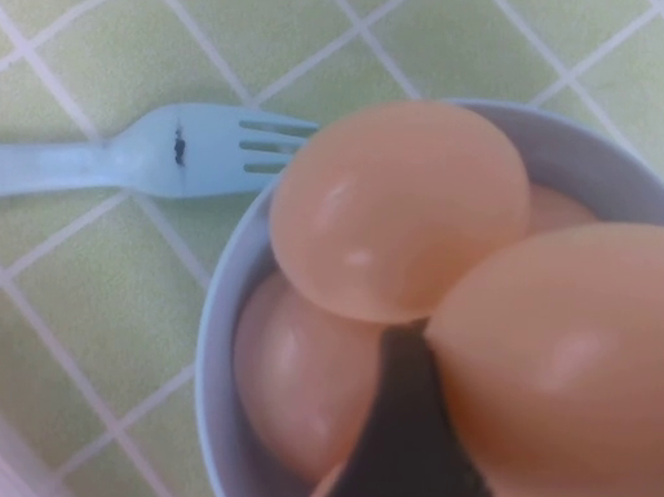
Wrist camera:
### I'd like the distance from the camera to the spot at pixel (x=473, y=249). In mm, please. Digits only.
150

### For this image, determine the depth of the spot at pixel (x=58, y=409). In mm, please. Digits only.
203

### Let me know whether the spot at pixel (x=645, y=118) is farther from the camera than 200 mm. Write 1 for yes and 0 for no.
1

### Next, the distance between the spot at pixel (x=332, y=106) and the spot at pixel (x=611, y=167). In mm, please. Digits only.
83

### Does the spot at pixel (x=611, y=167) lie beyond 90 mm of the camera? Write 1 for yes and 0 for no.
1

